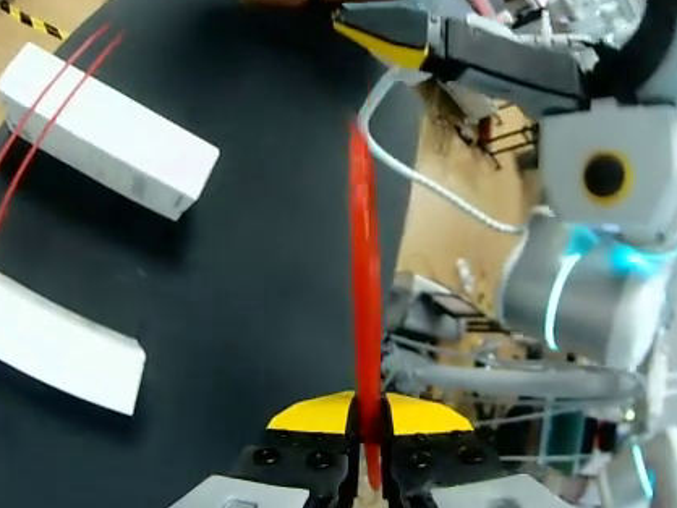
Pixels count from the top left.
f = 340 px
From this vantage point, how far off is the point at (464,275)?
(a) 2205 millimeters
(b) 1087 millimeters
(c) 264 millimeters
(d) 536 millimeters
(a) 2205 millimeters
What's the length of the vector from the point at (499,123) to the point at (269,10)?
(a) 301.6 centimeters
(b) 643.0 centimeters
(a) 301.6 centimeters
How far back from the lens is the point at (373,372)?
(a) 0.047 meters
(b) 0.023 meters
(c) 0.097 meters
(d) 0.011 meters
(c) 0.097 meters
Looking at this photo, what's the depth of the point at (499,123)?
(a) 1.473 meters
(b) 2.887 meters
(b) 2.887 meters
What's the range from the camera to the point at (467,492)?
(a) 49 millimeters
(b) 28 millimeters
(a) 49 millimeters
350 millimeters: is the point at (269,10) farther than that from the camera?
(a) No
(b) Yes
(b) Yes
